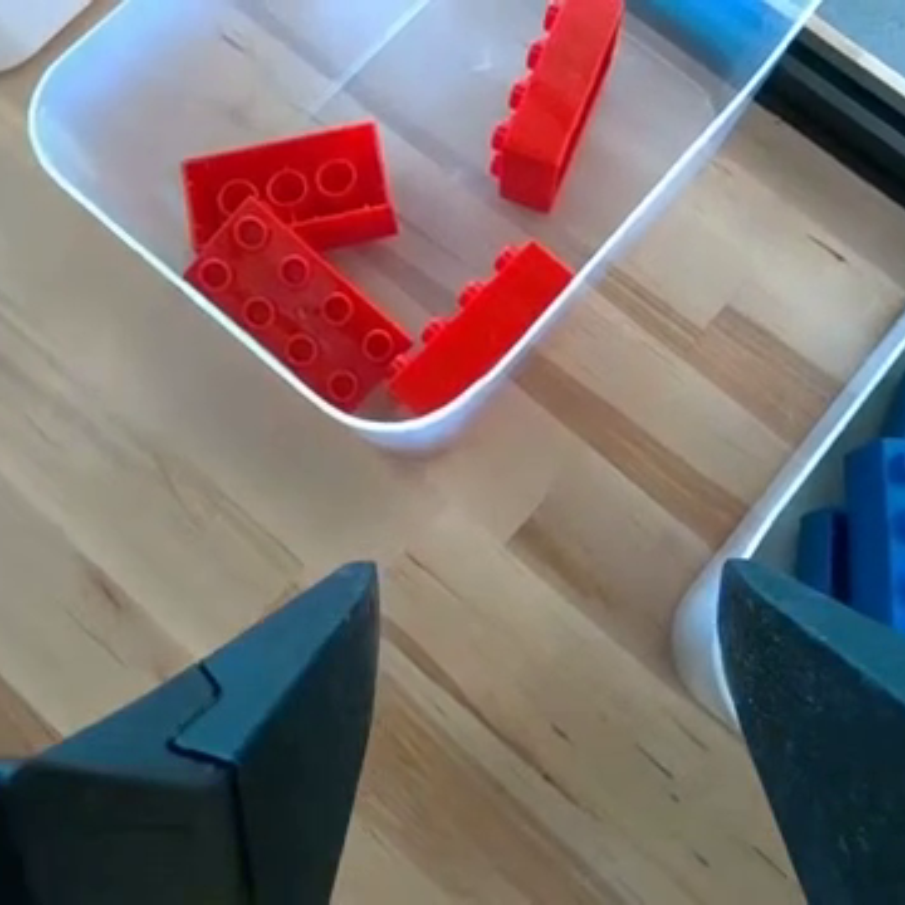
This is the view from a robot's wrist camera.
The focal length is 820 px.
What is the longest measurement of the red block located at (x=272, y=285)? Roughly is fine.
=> 6 centimeters, roughly.
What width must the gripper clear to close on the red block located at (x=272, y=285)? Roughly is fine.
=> About 3 centimeters across.
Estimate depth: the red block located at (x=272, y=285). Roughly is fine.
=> I'd estimate 24 centimeters.
